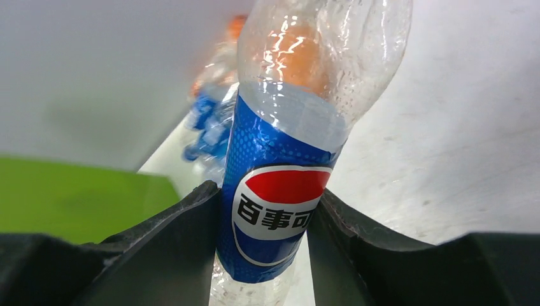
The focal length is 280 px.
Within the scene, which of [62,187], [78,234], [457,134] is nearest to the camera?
[457,134]

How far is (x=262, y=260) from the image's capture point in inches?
4.65

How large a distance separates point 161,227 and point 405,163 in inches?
10.28

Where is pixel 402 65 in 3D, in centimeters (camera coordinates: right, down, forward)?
(14.5, -9.3, 29.6)

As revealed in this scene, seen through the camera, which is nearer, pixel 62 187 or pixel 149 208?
pixel 62 187

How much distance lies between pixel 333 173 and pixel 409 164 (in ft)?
0.292

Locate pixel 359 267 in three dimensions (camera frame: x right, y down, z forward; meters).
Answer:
(0.020, 0.026, 0.061)

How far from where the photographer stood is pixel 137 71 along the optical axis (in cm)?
51.2

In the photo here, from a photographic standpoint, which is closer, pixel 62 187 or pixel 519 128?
pixel 519 128

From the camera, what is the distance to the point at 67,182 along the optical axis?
0.489 meters

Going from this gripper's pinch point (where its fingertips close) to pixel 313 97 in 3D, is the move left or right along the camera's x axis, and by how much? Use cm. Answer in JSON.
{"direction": "right", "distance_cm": 1.9}

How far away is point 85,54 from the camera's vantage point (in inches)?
17.85

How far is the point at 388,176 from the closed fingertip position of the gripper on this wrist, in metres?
0.192

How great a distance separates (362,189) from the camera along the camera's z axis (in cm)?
31.0

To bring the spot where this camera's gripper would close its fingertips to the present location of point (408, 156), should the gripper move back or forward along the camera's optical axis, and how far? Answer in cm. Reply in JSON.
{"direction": "forward", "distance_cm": 12.9}

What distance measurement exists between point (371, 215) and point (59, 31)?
50.4 cm

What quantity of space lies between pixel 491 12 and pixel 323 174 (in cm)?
26.3

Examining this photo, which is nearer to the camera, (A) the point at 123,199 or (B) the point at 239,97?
(B) the point at 239,97

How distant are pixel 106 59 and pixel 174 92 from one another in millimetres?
143

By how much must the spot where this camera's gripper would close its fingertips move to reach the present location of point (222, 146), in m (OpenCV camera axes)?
(-0.070, -0.028, 0.296)

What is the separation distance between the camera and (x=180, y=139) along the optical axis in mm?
674

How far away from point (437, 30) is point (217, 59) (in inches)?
13.59

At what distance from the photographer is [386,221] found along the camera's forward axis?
28.6 centimetres

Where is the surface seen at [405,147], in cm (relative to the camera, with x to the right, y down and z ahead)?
(14.1, -0.5, 28.1)

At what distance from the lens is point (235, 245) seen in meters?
0.118

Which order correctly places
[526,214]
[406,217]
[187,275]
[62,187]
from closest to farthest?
[187,275] < [526,214] < [406,217] < [62,187]

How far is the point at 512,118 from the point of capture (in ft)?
0.729
